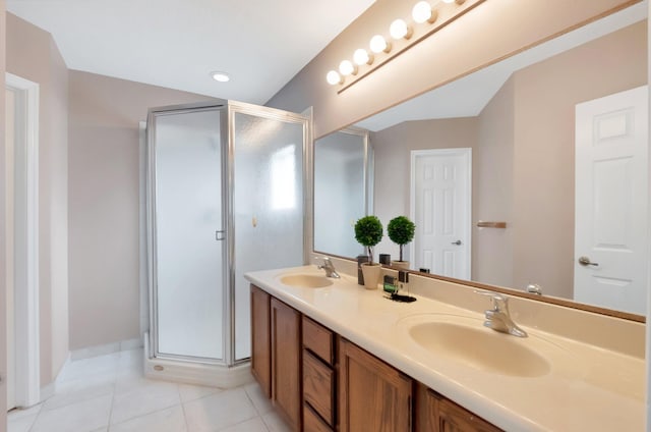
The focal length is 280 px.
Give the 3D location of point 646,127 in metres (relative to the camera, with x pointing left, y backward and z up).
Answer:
(-0.91, -0.78, 0.25)

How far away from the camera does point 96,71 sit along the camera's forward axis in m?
2.45

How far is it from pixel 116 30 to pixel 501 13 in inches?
91.1

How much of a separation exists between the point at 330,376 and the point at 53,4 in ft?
8.51

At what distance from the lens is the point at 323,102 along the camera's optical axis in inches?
84.7

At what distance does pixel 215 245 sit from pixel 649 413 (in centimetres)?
220

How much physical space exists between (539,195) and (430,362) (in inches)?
28.3

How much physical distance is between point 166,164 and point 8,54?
1.01 m

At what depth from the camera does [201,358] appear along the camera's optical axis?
2146 mm

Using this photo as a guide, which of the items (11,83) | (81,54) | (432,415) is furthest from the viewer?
(81,54)

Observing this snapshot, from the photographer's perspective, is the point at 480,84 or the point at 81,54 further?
the point at 81,54

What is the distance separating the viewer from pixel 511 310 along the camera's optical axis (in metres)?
1.03

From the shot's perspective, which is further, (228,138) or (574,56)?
(228,138)

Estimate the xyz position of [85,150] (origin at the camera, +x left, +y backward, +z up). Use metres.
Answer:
(2.10, -2.44, 0.58)

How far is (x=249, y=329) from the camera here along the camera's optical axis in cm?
218

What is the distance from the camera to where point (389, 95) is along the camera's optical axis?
1.57 metres

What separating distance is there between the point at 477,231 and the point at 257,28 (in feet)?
6.10

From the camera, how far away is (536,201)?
1.01 meters

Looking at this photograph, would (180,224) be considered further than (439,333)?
Yes

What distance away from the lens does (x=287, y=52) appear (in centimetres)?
214

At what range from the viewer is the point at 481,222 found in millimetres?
1213

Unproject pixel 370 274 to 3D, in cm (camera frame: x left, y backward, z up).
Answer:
(-25, -153, -32)

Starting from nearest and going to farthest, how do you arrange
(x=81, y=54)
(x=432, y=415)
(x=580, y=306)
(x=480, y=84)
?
(x=432, y=415)
(x=580, y=306)
(x=480, y=84)
(x=81, y=54)
